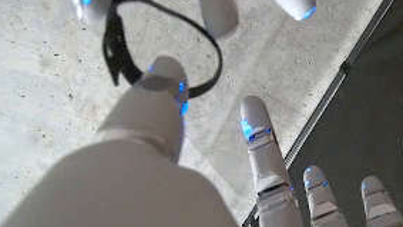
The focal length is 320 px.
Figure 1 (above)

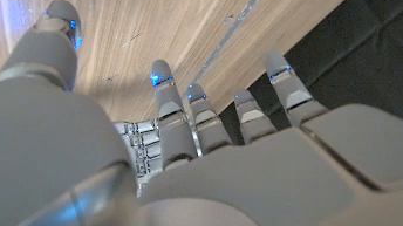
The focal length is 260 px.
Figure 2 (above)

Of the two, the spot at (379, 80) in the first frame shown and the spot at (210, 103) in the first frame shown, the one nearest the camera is the spot at (379, 80) in the first frame shown.
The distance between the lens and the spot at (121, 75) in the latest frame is 48 centimetres.
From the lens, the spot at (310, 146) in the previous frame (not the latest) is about 85 centimetres away.
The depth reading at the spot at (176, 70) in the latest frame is 55 centimetres.
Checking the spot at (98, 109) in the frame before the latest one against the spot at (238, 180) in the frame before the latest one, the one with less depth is the spot at (98, 109) in the frame before the latest one.
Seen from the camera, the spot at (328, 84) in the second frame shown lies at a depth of 68 centimetres.
